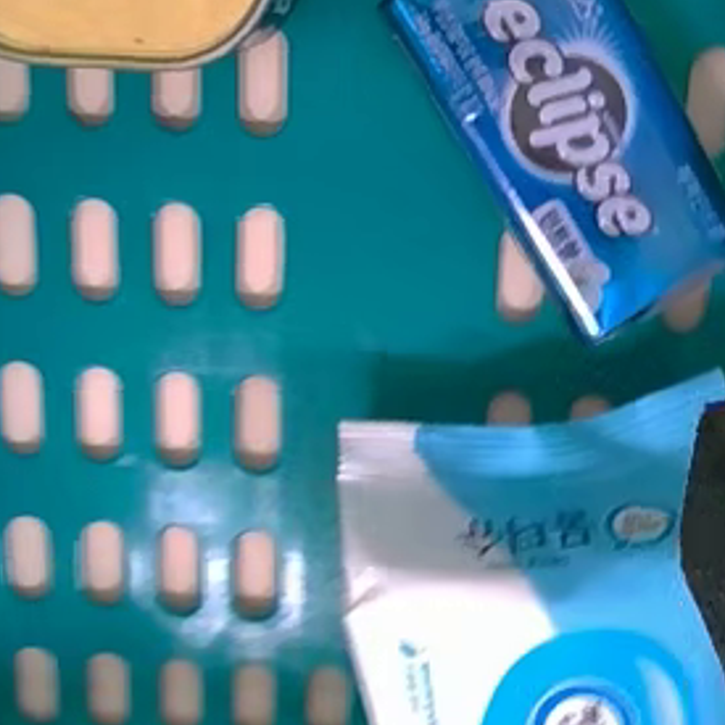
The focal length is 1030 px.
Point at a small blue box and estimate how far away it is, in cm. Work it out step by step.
Position in the image: (525, 43)
Edges: (483, 168), (654, 69)
Size in the image = sqrt((654 - 483)^2 + (168 - 69)^2) = 198 px
True size: about 3.6 cm
Depth = focal length * true size / size in the image = 1030 * 3.6 / 198 = 18.7 cm
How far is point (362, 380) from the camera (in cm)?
22.7
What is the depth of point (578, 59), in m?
0.186
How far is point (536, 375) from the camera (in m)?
0.226
